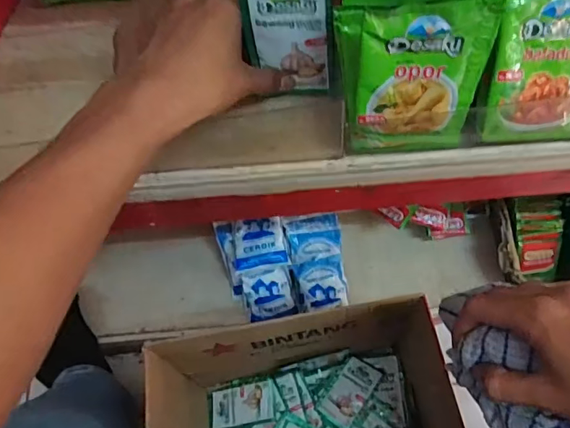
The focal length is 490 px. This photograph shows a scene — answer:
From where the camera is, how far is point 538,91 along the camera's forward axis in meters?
0.352

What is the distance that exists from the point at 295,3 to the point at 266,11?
22 mm

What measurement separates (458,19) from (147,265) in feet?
2.171

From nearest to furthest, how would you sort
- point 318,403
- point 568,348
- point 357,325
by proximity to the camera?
point 568,348, point 357,325, point 318,403

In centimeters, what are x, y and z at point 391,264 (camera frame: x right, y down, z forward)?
(18.2, 8.5, 80.6)

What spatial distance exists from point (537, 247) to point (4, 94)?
687 mm

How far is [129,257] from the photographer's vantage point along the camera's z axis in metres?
0.832

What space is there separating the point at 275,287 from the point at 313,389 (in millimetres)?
172

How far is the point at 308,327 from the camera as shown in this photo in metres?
0.580

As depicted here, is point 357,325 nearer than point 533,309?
No

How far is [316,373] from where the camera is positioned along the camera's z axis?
77.8 cm

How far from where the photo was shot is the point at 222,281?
0.829m

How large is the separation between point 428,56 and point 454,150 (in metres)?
0.089

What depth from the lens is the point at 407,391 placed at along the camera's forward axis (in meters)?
0.712

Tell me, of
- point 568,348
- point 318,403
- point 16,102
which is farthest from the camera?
point 318,403

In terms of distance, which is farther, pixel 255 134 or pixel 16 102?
pixel 16 102

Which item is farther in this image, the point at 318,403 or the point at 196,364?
the point at 318,403

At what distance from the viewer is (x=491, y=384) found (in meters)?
0.293

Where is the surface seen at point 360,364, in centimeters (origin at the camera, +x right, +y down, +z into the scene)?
(12.0, 23.7, 75.1)

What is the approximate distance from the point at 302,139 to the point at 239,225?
34.7 cm

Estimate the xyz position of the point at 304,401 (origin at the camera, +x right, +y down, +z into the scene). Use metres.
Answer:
(0.031, 0.284, 0.729)

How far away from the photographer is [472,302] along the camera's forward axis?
0.312 metres

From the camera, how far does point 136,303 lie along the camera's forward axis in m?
0.808
